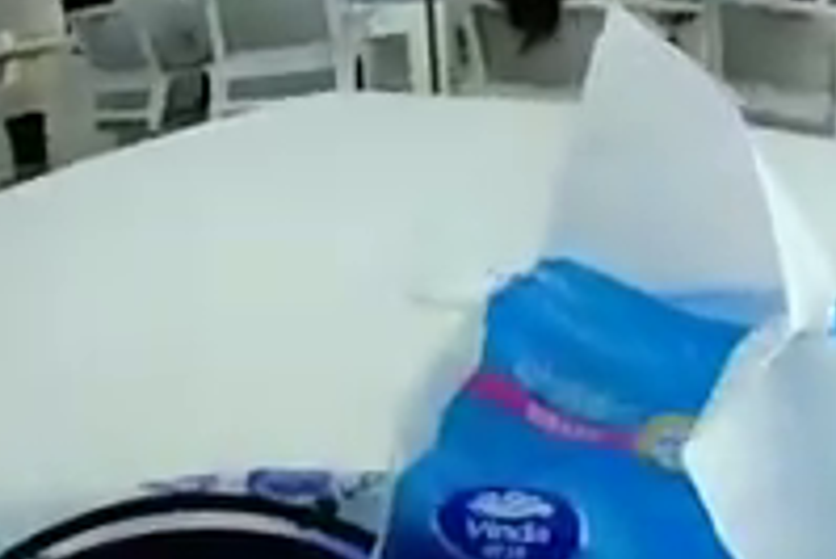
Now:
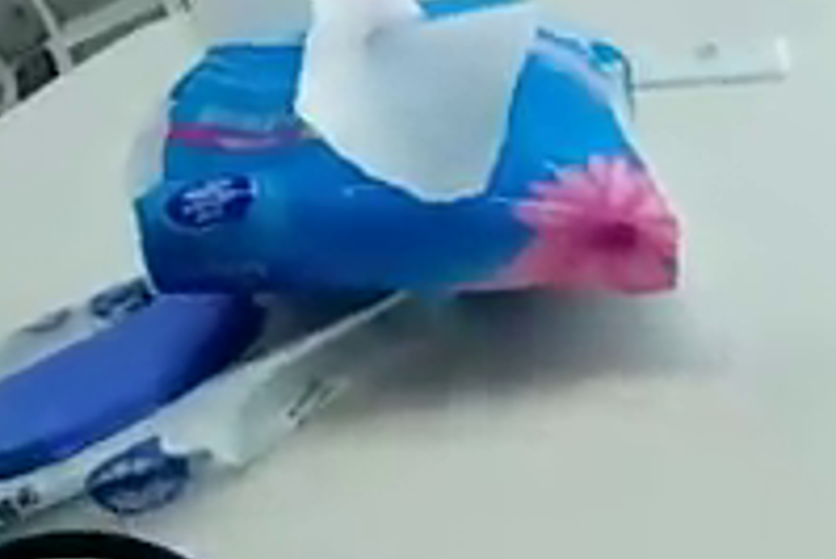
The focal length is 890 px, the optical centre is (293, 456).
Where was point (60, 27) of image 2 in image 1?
[226, 56]
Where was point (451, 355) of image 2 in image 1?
out of view
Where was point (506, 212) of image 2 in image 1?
out of view
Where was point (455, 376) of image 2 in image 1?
out of view
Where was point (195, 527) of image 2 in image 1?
out of view
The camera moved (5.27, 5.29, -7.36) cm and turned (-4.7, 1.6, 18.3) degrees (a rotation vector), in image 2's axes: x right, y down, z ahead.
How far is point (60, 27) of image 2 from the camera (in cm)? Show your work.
Same point in image 1: (226, 56)
Lens distortion: too large to triangulate
Depth ≈ 269.5 cm
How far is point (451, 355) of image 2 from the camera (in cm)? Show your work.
Same point in image 1: out of view, so can't triangulate
Depth ≈ 24.2 cm
